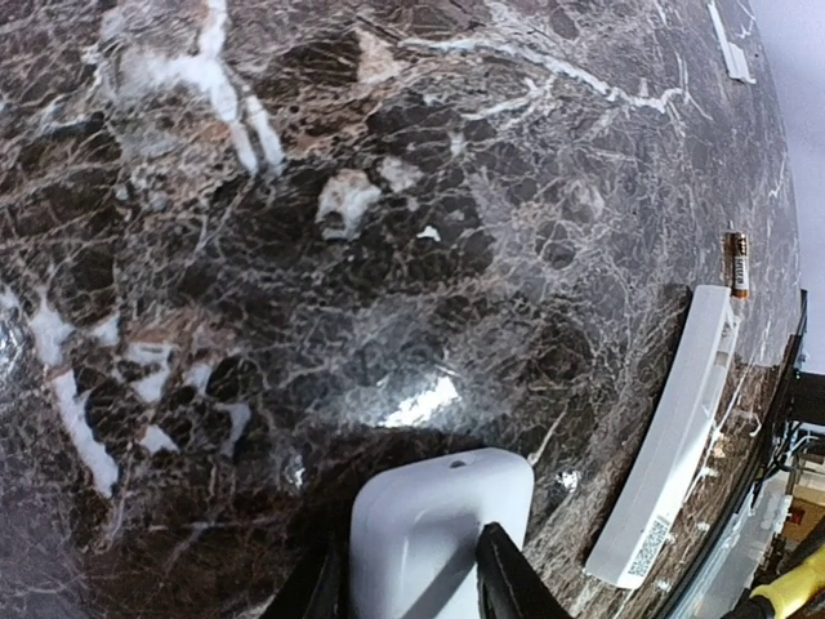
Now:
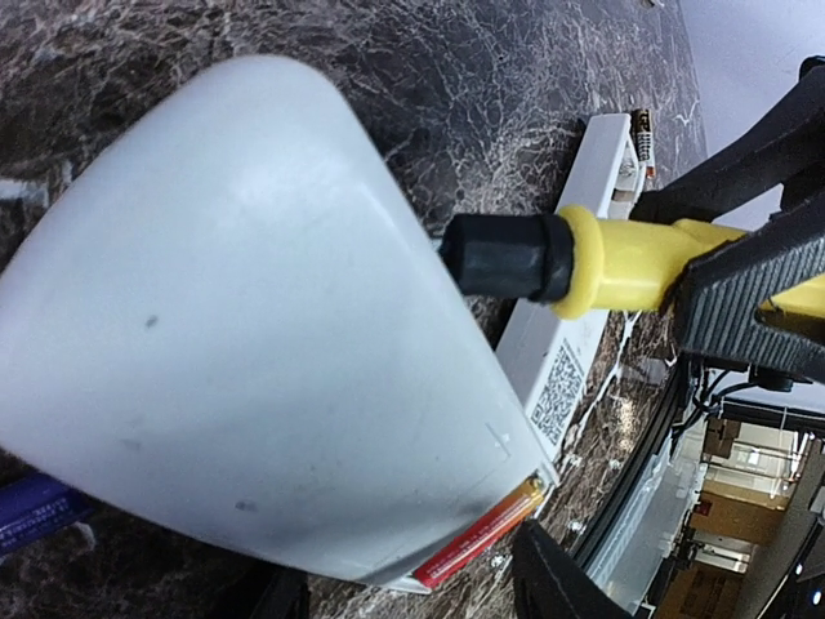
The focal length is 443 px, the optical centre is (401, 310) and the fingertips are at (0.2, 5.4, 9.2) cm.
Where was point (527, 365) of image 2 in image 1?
[629, 536]
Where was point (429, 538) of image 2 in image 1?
out of view
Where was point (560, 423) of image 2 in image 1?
[649, 562]
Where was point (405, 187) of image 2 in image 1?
[560, 445]
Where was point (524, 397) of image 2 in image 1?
[624, 561]
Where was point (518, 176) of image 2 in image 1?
[638, 382]
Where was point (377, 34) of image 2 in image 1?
[545, 337]
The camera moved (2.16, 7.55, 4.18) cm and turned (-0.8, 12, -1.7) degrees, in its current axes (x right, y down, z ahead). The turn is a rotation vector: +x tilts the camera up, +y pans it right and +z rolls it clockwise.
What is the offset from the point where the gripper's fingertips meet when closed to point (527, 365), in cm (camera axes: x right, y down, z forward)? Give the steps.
Match in image 1: (629, 536)
Lens distortion: too large to triangulate
Depth by eye ≈ 12.6 cm
Right of the camera = (x − centre x) × depth ÷ focal length = (527 − 401) × 12.6 ÷ 443 = 3.6 cm
Down from the camera = (y − centre y) × depth ÷ focal length = (365 − 310) × 12.6 ÷ 443 = 1.6 cm
From the fingertips = (right, down, depth) − fingertips = (3.6, 1.6, 12.6) − (0.2, 5.4, 9.2) = (3.4, -3.8, 3.4) cm
If I closed now, would that point be between the fingertips? no
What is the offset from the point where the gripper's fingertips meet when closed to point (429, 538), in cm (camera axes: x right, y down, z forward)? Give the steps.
Match in image 1: out of view, so can't triangulate
Depth by eye ≈ 8.4 cm
Right of the camera ≈ 0.6 cm
Down from the camera ≈ 4.7 cm
From the fingertips = (right, down, depth) − fingertips = (0.6, 4.7, 8.4) − (0.2, 5.4, 9.2) = (0.4, -0.7, -0.8) cm
If I closed now, would that point be between the fingertips? yes
